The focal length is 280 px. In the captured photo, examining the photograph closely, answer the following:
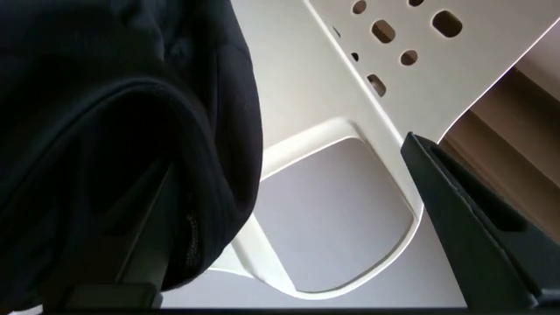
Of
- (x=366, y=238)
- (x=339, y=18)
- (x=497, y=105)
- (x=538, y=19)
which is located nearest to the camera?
(x=538, y=19)

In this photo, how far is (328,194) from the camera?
0.633 metres

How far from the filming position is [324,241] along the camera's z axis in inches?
23.94

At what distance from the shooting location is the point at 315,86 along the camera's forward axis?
0.851 feet

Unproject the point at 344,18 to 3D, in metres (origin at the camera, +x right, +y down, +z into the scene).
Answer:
(0.061, -0.130, 0.263)

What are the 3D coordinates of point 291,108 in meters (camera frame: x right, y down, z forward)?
(0.011, -0.044, 0.255)

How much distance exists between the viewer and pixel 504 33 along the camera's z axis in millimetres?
214

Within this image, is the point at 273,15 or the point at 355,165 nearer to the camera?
the point at 273,15

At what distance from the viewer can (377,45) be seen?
254 mm

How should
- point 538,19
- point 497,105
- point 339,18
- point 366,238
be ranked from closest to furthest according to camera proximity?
point 538,19 → point 339,18 → point 497,105 → point 366,238

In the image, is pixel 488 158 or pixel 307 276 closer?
pixel 488 158

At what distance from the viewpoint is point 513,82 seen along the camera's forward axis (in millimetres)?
341

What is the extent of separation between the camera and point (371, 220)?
597mm

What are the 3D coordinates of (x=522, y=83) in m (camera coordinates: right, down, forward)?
(0.290, -0.089, 0.333)

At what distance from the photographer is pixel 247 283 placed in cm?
59.7

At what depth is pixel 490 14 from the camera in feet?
0.722

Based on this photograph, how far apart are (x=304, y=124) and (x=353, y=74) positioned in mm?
64

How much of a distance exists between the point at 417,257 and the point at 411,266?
0.021 metres

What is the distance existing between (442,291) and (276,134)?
50.1cm

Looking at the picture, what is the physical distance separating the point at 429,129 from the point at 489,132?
0.791ft

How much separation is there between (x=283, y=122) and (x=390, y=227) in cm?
43.7

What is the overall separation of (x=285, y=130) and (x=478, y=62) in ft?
0.537

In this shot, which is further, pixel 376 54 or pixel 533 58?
pixel 533 58
